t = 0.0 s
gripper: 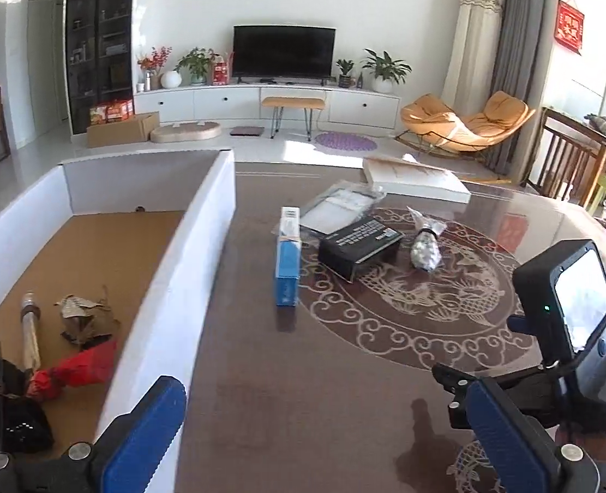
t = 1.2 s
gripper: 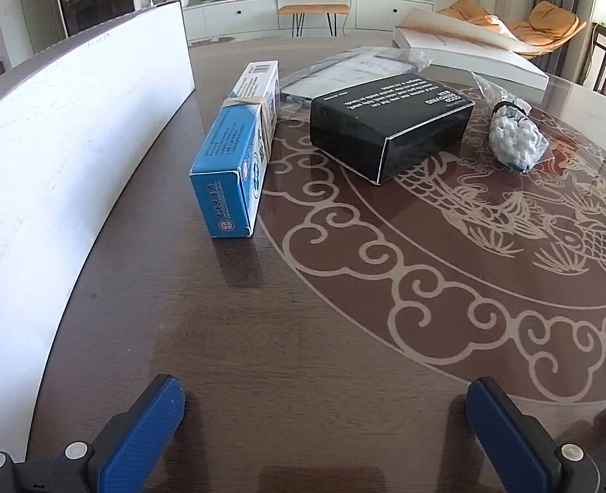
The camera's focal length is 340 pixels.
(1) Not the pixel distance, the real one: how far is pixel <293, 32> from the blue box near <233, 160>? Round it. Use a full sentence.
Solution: Going straight from pixel <293, 32> to the blue box near <233, 160> covers 270 centimetres.
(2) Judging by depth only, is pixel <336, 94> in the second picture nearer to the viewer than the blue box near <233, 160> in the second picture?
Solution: no
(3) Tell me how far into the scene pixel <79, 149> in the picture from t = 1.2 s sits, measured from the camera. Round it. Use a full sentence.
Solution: The distance from the camera to pixel <79, 149> in the picture from t = 1.2 s comes out to 15 centimetres.
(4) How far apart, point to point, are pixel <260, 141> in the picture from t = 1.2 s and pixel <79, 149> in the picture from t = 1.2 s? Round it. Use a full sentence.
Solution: The 3D distance between pixel <260, 141> in the picture from t = 1.2 s and pixel <79, 149> in the picture from t = 1.2 s comes to 10 centimetres.
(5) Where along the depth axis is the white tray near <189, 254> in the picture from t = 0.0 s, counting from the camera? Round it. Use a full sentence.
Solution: Measured from the camera, the white tray near <189, 254> in the picture from t = 0.0 s is 26 centimetres away.
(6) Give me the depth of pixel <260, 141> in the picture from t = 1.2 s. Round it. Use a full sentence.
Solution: In camera coordinates, pixel <260, 141> in the picture from t = 1.2 s has a depth of 18 centimetres.
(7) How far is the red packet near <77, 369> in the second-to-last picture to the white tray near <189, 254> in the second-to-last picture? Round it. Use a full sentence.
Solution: The distance of the red packet near <77, 369> in the second-to-last picture from the white tray near <189, 254> in the second-to-last picture is about 13 centimetres.
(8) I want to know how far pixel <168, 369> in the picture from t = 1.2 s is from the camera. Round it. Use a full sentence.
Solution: Measured from the camera, pixel <168, 369> in the picture from t = 1.2 s is 12 centimetres away.
